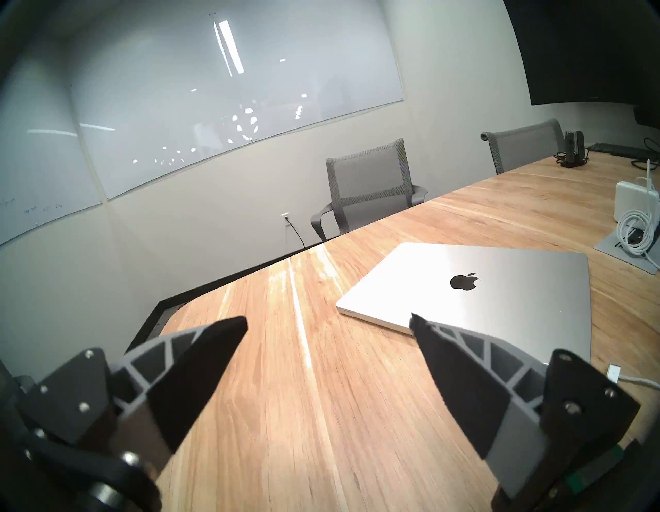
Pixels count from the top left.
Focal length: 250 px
Estimate, in the real 3D scene, the distance from point (251, 82) to point (266, 219).
Close to 4 ft.
From where this photo was taken, how far away is point (146, 326)?
The camera is 7 ft from point (146, 326).
Depth of point (163, 241) from the viewer?
Roughly 7 ft.
